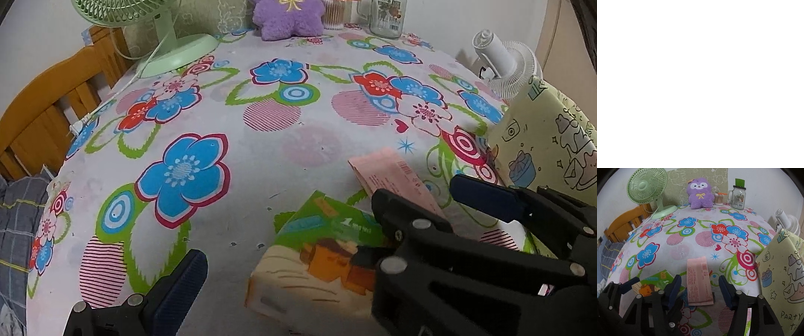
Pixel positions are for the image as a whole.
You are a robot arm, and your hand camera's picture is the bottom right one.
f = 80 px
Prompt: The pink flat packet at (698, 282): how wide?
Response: Just about 3.9 cm.

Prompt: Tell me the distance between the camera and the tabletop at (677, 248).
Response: About 19.0 cm.

